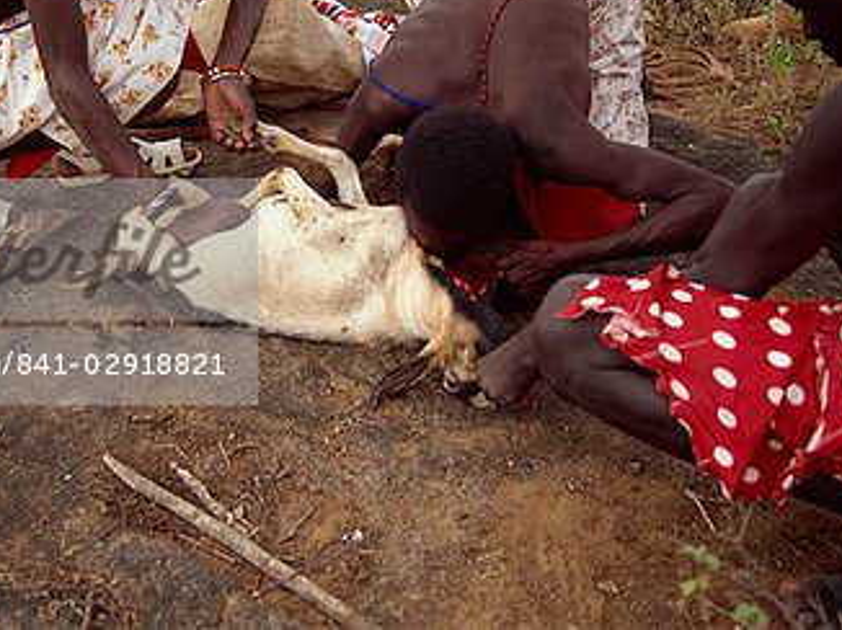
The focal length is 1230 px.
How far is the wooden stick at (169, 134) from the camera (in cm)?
368.6
